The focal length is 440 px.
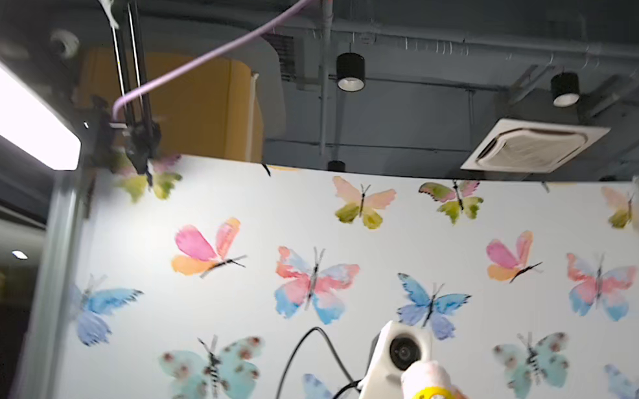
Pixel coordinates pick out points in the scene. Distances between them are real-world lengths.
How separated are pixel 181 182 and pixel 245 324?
242 millimetres

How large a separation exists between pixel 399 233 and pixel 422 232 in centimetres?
4.4

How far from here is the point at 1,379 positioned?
754 mm

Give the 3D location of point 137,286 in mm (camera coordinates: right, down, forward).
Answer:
(-268, 126, 726)

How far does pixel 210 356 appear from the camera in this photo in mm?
715

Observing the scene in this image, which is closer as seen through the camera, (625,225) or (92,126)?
(92,126)

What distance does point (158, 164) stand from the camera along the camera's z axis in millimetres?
779

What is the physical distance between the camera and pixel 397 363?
0.260m

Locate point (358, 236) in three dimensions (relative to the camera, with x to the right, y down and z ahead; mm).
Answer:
(75, 63, 788)

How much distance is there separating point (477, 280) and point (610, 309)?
263 mm

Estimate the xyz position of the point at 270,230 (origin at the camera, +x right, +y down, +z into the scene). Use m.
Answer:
(-0.077, 0.052, 0.779)

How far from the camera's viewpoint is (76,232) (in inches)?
28.25

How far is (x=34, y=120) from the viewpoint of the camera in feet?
1.950

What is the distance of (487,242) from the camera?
2.563 feet

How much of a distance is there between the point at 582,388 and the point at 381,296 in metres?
0.398

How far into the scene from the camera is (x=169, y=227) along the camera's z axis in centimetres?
75.7

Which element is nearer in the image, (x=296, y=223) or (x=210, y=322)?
(x=210, y=322)

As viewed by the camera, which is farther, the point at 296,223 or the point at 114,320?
the point at 296,223

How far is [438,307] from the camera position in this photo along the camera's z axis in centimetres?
75.0

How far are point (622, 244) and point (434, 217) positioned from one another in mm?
381

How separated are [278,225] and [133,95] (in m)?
0.282
